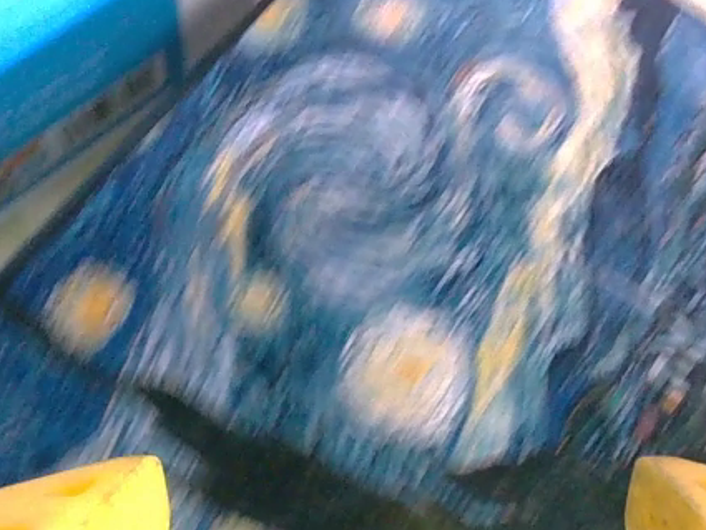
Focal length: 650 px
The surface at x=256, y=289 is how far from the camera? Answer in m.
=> 0.154 m
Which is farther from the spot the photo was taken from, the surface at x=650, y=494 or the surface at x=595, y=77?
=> the surface at x=595, y=77
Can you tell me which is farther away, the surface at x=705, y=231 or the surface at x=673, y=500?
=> the surface at x=705, y=231
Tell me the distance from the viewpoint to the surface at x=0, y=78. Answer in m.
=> 0.166 m
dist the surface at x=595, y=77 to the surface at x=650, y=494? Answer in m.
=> 0.140 m
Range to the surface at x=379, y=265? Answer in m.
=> 0.161 m
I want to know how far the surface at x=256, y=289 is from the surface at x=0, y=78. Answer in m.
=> 0.085 m
